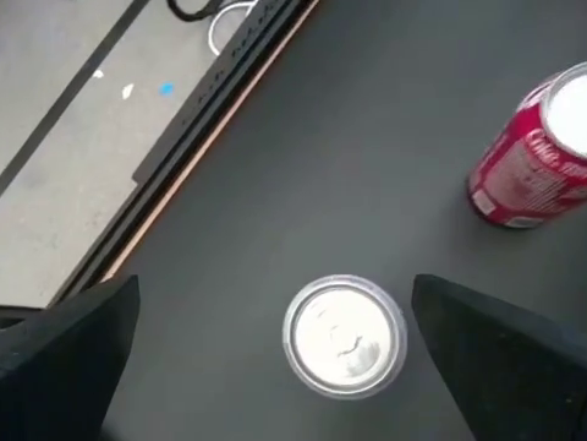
<question>A curtain is lowered over the photo from its top edge. Which of the red can at pixel 555,146 or the silver-topped soda can at pixel 344,333 gets covered first?</question>
<answer>the red can</answer>
<question>In 'from the camera, the silver-topped soda can at pixel 344,333 is on the ___ of the red can at pixel 555,146', which option is correct, right or left?</question>
<answer>left</answer>
<question>Compared with the right side of the image, does the left side show less or more of the red can at pixel 555,146?</question>
<answer>less</answer>
